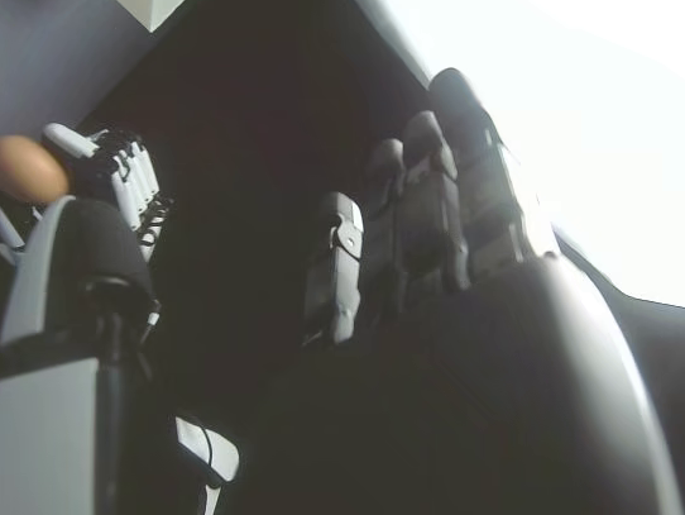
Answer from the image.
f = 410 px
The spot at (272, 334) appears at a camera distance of 91.0 centimeters.
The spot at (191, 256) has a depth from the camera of 87.2 centimeters.
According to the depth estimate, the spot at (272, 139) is 79.1 centimeters from the camera.
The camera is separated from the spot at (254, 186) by 82.2 centimeters.
